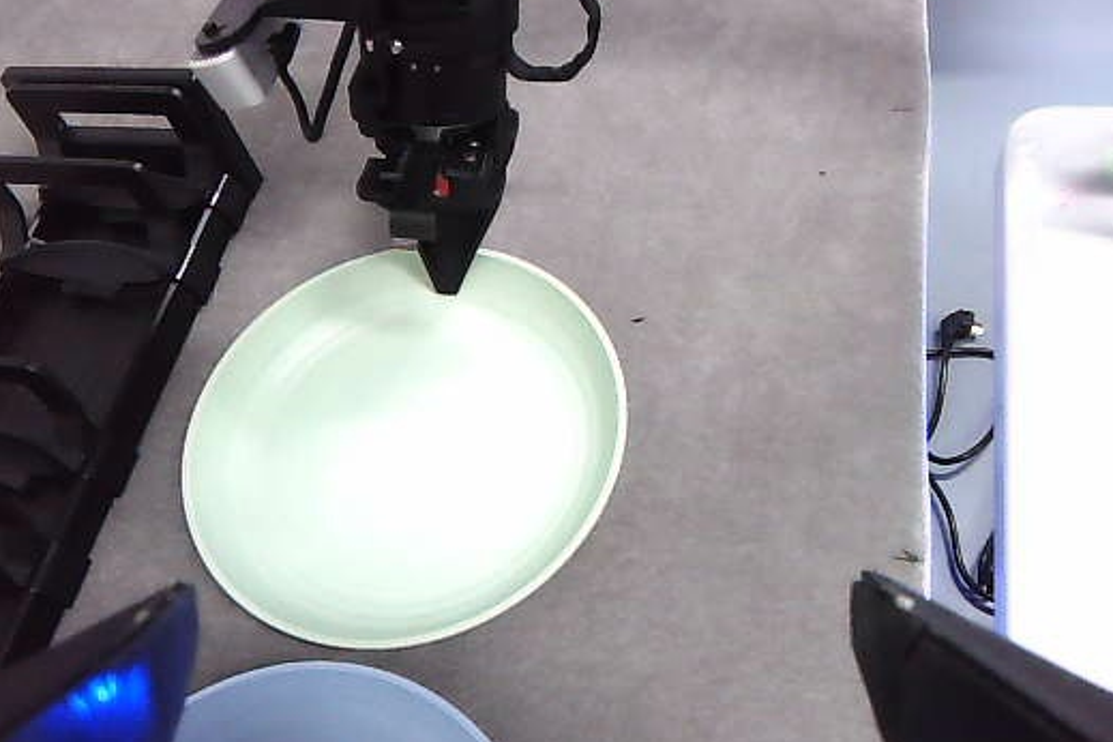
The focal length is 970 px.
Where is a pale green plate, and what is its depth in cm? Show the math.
Pixel: (404, 455)
Endpoints: (185, 449), (622, 449)
Size in pixels = 622 - 185 = 437 px
Actual size ≈ 19.9 cm
Depth = focal length × actual size / size in pixels = 970 × 19.9 / 437 = 44.2 cm
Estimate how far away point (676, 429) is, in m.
0.432
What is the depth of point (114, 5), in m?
0.675
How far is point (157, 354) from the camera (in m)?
0.488
